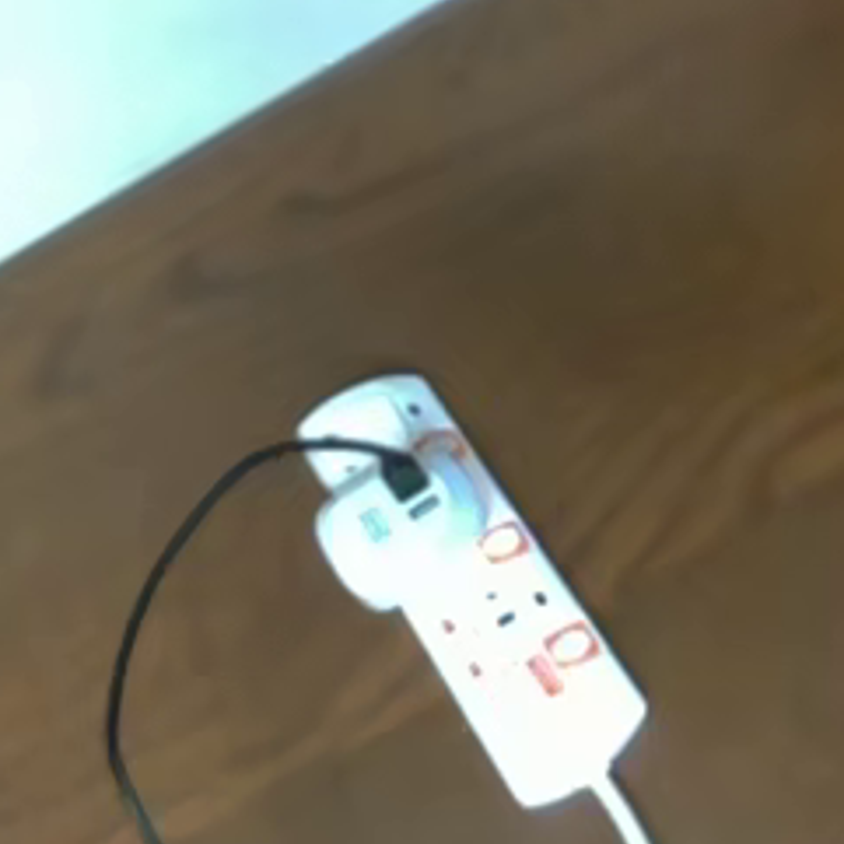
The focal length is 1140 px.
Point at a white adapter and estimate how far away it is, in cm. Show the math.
Pixel: (439, 555)
Opposite edges: (328, 399), (594, 782)
Apparent size = √((594 − 328)² + (782 − 399)²) = 466 px
Physical size ≈ 20.8 cm
Depth = focal length × physical size ÷ apparent size = 1140 × 20.8 ÷ 466 = 50.9 cm
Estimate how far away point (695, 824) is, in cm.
45.7
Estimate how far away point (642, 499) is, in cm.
51.8
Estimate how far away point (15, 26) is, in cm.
55.7
